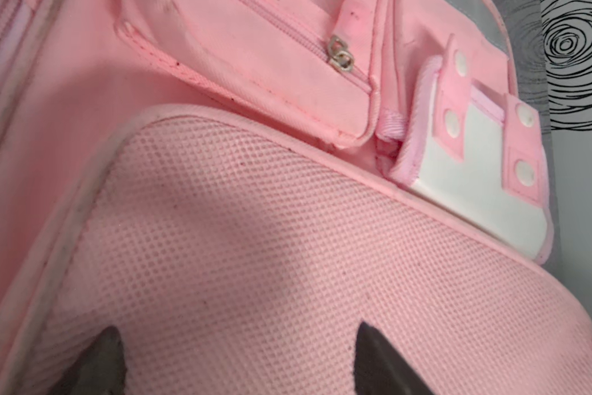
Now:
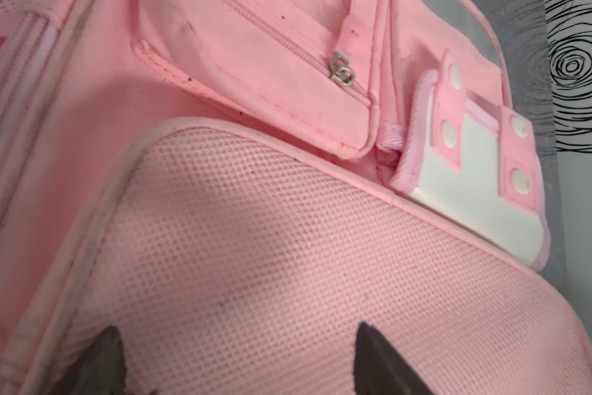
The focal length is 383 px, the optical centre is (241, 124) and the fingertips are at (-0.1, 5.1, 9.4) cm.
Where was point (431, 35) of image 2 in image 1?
[436, 19]
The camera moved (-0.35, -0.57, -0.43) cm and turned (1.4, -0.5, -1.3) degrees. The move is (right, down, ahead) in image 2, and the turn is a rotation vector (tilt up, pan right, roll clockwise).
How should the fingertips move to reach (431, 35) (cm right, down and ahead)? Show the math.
In image 1: (436, 19)
Lens distortion: small, but non-square pixels can throw off triangulation
Depth ≈ 21.5 cm
Right of the camera ≈ 10.7 cm
Down from the camera ≈ -4.7 cm
From the fingertips = (right, down, depth) − fingertips = (10.7, -4.7, 21.5) − (-0.1, 5.1, 9.4) = (10.8, -9.8, 12.1) cm
If I closed now, would that point be between the fingertips? no
